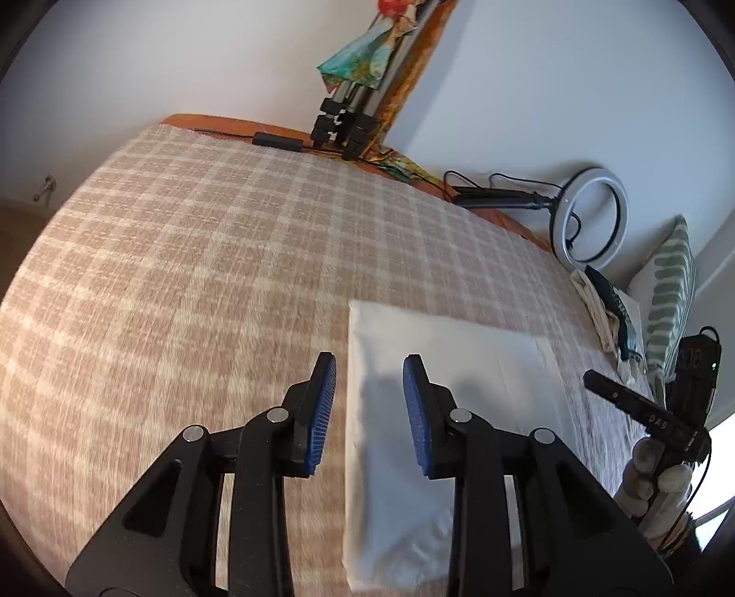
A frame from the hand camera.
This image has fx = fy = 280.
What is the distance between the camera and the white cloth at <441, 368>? roughly 21.6 cm
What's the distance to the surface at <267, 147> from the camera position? roughly 31.9 cm
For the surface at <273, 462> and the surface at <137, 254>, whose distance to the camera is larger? the surface at <137, 254>
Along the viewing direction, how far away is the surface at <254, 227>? roughly 23.3 cm
